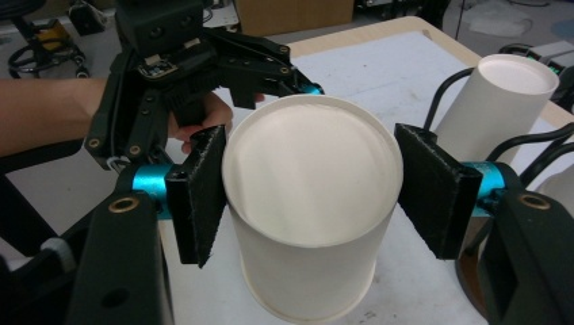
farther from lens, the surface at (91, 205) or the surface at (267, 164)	the surface at (91, 205)
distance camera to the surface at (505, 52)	169.7 cm
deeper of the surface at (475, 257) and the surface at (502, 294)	the surface at (475, 257)
